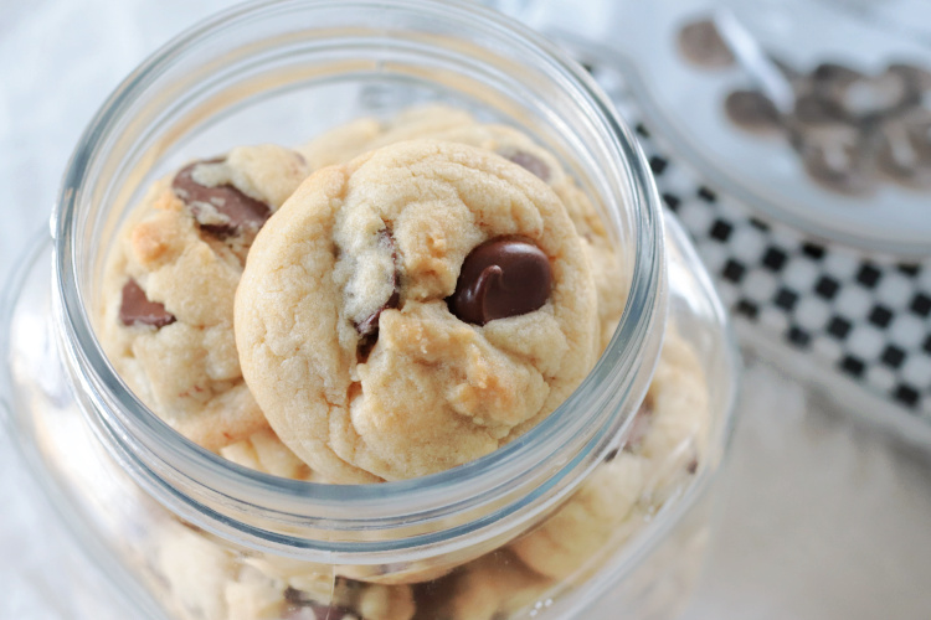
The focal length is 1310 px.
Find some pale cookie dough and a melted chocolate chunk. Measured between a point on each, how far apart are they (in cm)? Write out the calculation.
Pale cookie dough: pixel (404, 289), depth ≈ 22.3 cm
Melted chocolate chunk: pixel (391, 303), depth ≈ 22.2 cm
Difference in the image plane ≈ 0.3 cm
Depth difference = 22.3 − 22.2 = 0.1 cm
Straight-line distance = √(difference in the image plane² + depth difference²) = √(0.3² + 0.1²) = 0.3 cm
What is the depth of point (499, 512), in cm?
23.1
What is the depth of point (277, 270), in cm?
22.1
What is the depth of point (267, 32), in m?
0.277
